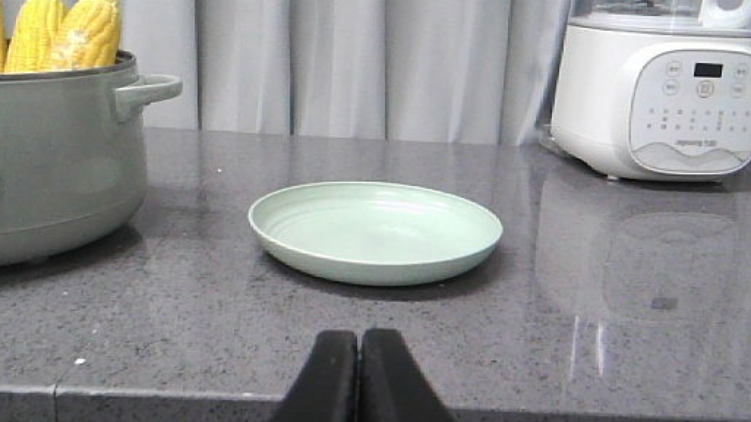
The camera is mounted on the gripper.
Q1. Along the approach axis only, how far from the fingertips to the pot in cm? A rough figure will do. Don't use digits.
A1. Thirty-four centimetres.

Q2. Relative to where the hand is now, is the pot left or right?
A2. Left.

